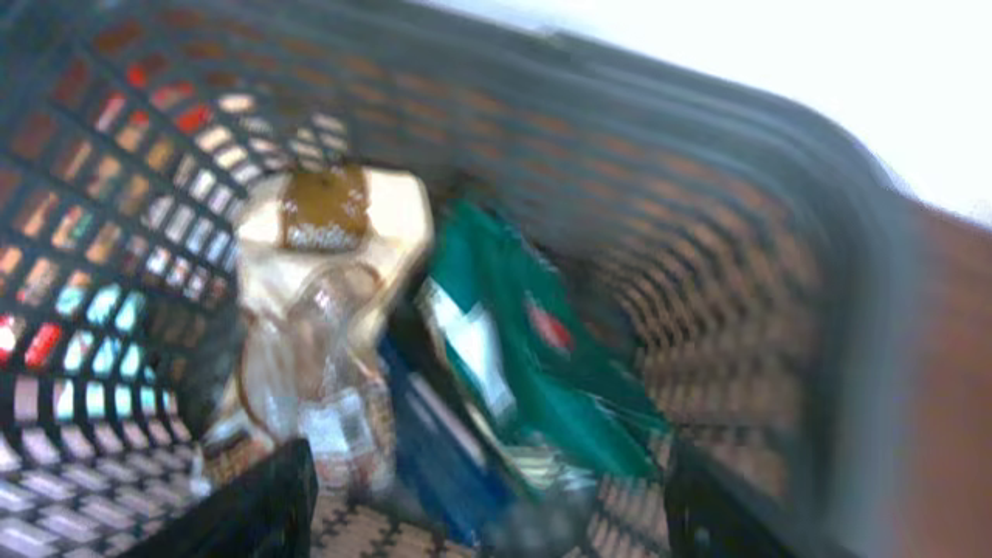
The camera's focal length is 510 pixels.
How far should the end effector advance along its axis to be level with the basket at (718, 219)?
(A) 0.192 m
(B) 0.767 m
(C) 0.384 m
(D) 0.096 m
A
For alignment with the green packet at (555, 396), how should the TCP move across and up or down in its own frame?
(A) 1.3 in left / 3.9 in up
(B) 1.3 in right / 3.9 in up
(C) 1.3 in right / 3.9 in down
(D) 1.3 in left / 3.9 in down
C
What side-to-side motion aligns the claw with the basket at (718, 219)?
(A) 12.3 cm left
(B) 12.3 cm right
B
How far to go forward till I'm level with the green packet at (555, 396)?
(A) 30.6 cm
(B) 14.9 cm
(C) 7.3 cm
B
